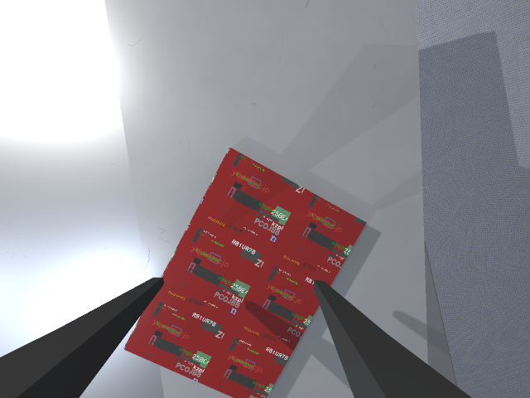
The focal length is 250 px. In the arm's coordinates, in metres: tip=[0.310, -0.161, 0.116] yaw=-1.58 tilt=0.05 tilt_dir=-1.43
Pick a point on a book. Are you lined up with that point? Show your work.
Book: at (244, 279)
Spot straight below the gripper: (241, 258)
Offset right in the picture ≈ 0.003 m
Offset up in the picture ≈ -0.018 m
Picture right, in the arm's axes = (cos(yaw), sin(yaw)) = (cos(-1.58), sin(-1.58)) = (-0.009, -1.000)
Picture up, in the arm's axes = (-sin(yaw), cos(yaw)) = (1.000, -0.009)
Move = offset right × picture right + offset up × picture up = 0.003 × (-0.009, -1.000) + (-0.018) × (1.000, -0.009) = (-0.018, -0.003) m
New position = tip + move = (0.310, -0.161) + (-0.018, -0.003) = (0.292, -0.164) m
Length of the move = √((-0.018)² + (-0.003)²) = 0.018 m
Lined up (within 0.02 m)? 0.018 < 0.02, so yes
